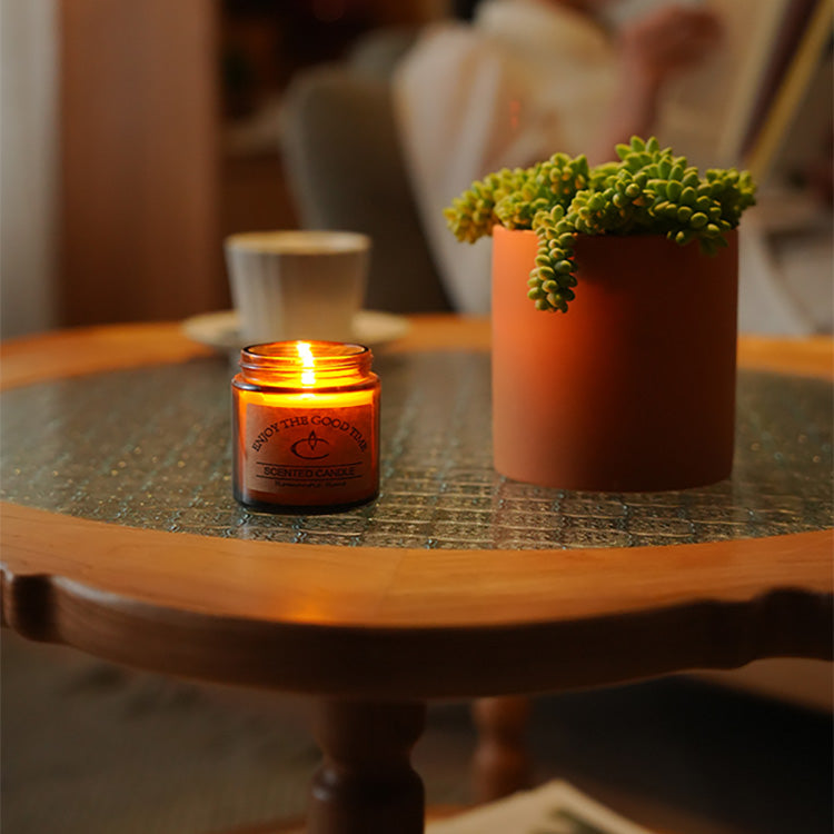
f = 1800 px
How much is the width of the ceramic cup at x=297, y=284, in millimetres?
80

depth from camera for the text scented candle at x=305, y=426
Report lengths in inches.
29

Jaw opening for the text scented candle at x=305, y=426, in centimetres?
6

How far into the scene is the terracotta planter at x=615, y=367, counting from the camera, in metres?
0.77

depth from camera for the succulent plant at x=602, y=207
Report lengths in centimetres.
74

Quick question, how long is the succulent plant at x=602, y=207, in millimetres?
130

